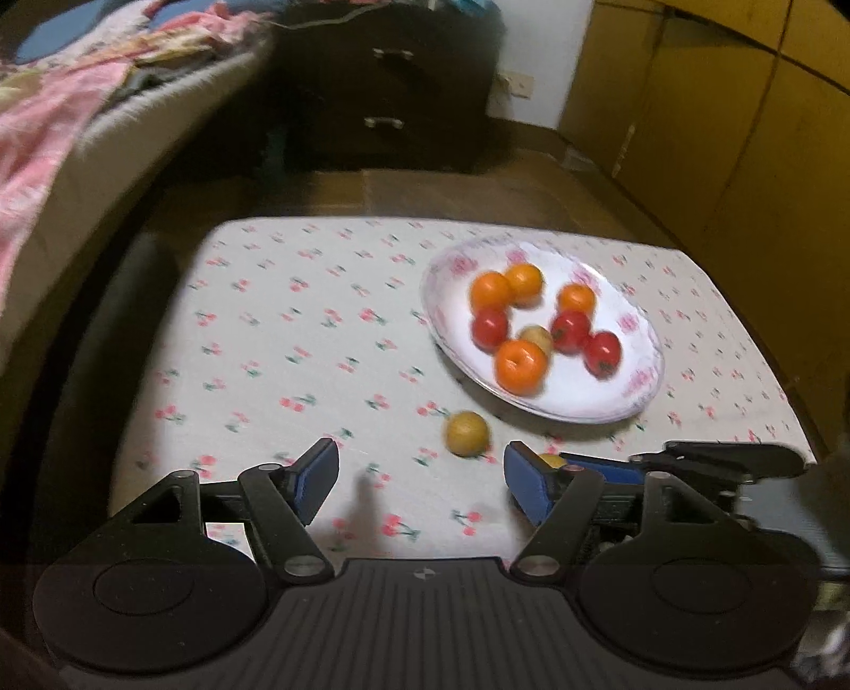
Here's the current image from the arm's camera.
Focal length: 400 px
In this picture, how far from the camera is the speckled yellow fruit @ <535, 334>? roughly 0.252 m
Between the speckled yellow fruit @ <535, 334> and the white flowered plate @ <571, 394>, what's the distance? roughly 0.049 m
Of the two, the speckled yellow-green fruit @ <465, 434> and the white flowered plate, which one is farther back? the white flowered plate
From this photo, how wide is the speckled yellow-green fruit @ <465, 434>? roughly 0.025 m
